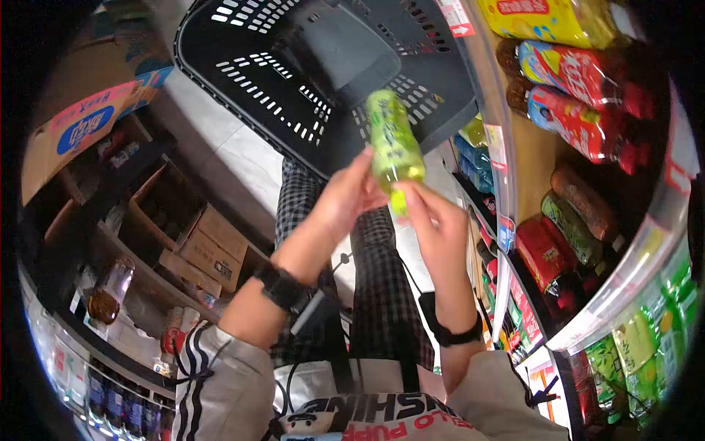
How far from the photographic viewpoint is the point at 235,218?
86.0 centimetres

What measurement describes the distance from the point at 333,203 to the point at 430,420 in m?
0.245

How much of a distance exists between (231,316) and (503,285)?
0.779 metres

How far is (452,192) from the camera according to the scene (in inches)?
35.65

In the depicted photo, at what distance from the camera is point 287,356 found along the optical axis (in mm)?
324

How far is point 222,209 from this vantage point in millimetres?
838

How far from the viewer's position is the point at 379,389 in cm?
28.2

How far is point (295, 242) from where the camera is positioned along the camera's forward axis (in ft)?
0.770

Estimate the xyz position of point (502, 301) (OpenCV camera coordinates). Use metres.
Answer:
(0.553, 0.277, 0.737)

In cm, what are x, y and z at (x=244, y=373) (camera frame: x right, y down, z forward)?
(-12.3, 14.8, 17.7)

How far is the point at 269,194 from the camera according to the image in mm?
878

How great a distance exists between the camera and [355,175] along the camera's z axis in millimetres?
251

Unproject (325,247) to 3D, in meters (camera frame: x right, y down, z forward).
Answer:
(-0.040, 0.018, 0.250)

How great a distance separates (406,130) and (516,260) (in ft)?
1.384

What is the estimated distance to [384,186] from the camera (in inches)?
9.93

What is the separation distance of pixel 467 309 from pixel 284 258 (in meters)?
0.216
